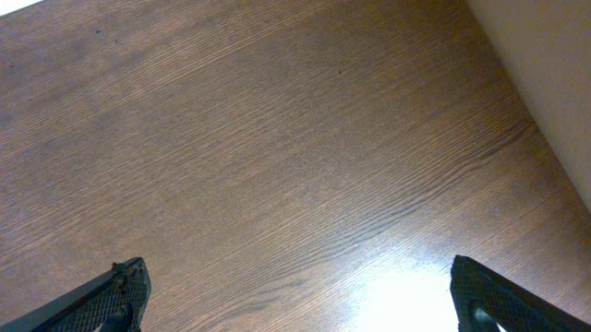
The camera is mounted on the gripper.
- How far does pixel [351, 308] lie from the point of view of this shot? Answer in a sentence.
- Measured from the camera, pixel [351, 308] is 34.0 cm away.
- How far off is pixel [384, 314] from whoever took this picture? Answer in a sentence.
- The distance from the camera to pixel [384, 314] comes out to 34.3 cm.
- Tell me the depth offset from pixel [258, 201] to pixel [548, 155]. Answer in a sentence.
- Pixel [548, 155] is more remote from the camera than pixel [258, 201] by 5.3 cm.
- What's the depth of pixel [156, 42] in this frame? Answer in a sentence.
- Pixel [156, 42] sits 35.4 cm from the camera.
